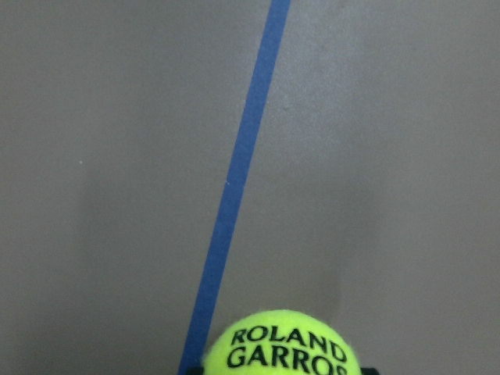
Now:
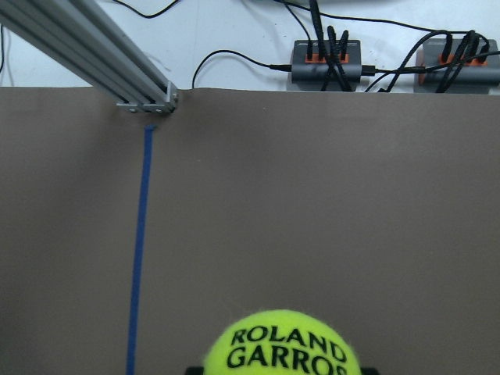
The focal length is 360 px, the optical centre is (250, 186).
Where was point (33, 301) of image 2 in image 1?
out of view
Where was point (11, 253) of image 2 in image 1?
out of view
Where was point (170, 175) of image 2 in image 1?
out of view
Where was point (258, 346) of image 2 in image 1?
moved
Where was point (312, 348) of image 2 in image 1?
moved
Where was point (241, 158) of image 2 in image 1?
out of view
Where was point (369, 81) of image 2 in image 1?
out of view
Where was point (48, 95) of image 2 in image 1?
out of view
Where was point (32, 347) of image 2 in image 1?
out of view
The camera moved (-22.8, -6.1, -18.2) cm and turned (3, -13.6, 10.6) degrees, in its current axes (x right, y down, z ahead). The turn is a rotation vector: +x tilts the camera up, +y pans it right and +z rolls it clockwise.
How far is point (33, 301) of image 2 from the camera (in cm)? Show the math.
Match in image 1: out of view, so can't triangulate
Depth by eye ~ 44.0 cm
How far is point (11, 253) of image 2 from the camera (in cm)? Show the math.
Match in image 1: out of view, so can't triangulate
Depth by eye ~ 45.2 cm
